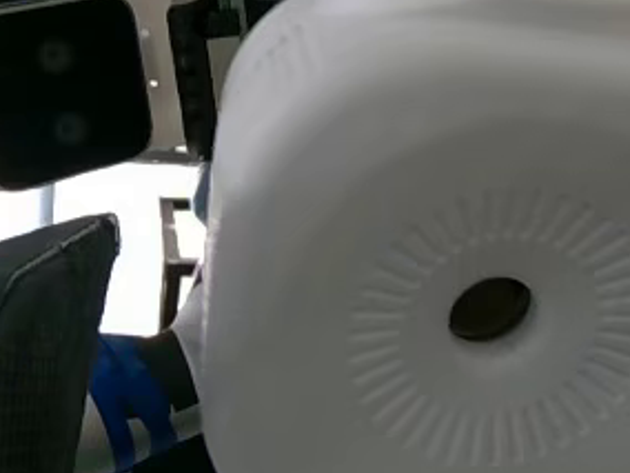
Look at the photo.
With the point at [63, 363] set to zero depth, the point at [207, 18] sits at 0.125 m.
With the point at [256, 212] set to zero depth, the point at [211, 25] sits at 0.134 m.
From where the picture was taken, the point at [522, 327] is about 0.086 m away.
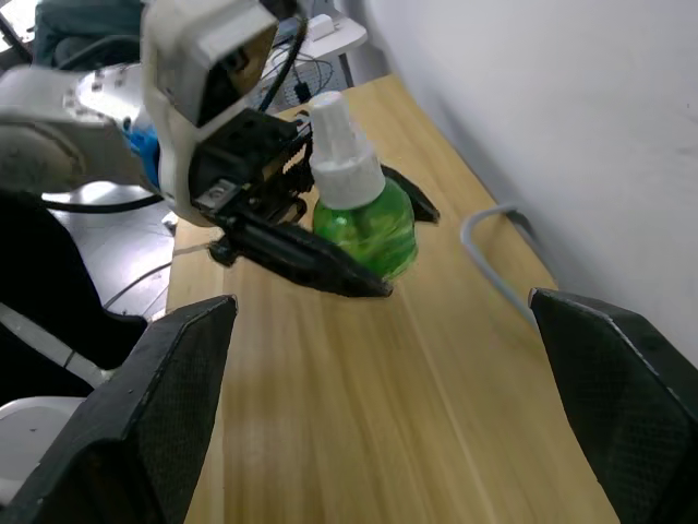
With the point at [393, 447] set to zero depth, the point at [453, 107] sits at 0.178 m.
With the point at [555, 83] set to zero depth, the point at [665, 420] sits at -0.203 m.
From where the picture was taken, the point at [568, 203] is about 0.291 m away.
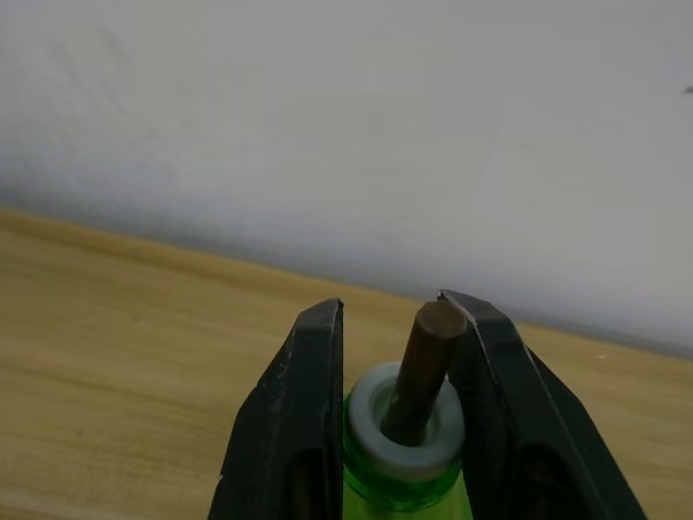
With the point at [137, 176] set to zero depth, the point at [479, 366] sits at -0.248 m.
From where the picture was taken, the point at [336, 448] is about 0.063 m away.
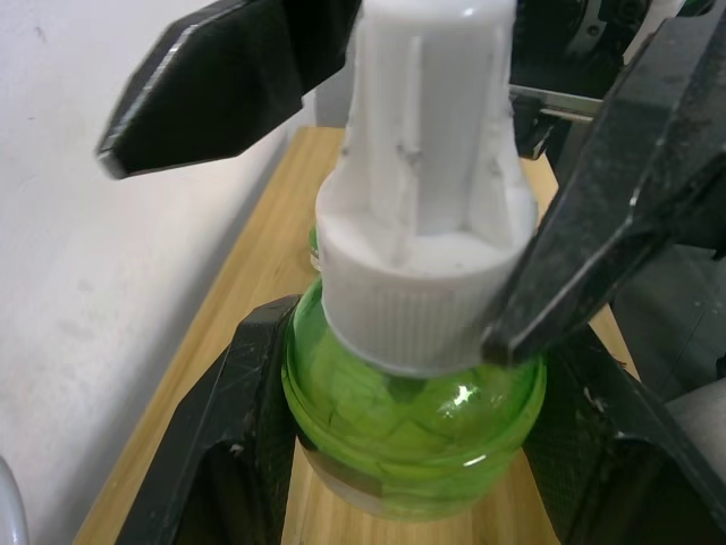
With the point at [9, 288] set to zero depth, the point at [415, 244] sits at -0.147 m.
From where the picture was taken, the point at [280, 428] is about 0.067 m away.
